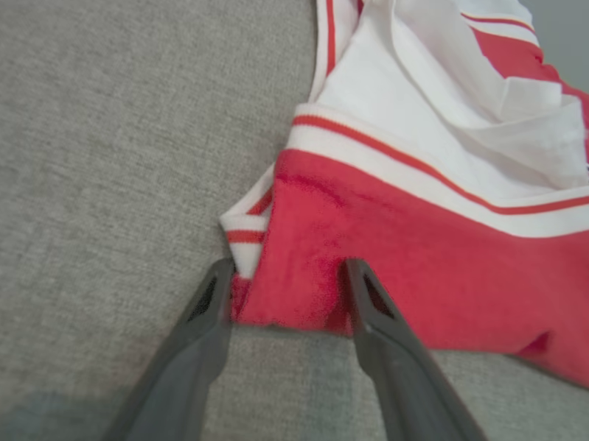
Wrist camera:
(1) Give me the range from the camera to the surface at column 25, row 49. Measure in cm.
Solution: 9.8
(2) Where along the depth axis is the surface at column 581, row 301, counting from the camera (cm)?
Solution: 14.5
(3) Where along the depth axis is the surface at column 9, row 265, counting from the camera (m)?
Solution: 0.079
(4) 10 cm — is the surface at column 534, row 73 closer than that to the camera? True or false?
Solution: false
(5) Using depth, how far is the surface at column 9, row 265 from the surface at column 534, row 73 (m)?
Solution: 0.271
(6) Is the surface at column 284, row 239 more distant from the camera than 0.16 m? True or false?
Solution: false
